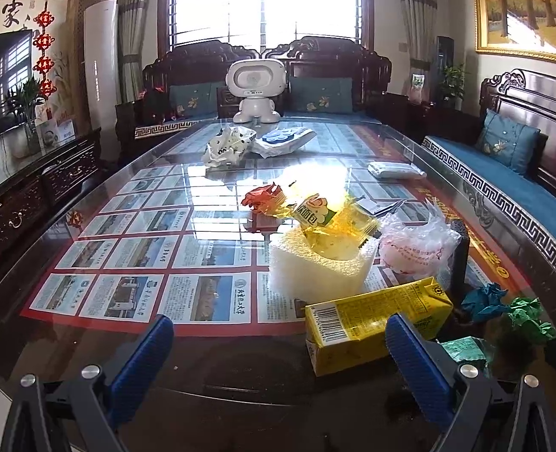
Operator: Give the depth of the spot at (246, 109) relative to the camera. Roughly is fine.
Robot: 1093 millimetres.
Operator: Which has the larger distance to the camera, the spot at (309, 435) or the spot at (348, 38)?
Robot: The spot at (348, 38).
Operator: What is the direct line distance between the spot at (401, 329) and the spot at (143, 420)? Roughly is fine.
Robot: 196 millimetres.
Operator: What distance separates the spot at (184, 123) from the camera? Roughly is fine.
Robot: 1705 millimetres.
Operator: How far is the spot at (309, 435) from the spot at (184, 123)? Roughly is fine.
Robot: 1931 millimetres.
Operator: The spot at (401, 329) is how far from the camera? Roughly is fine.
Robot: 93 millimetres.
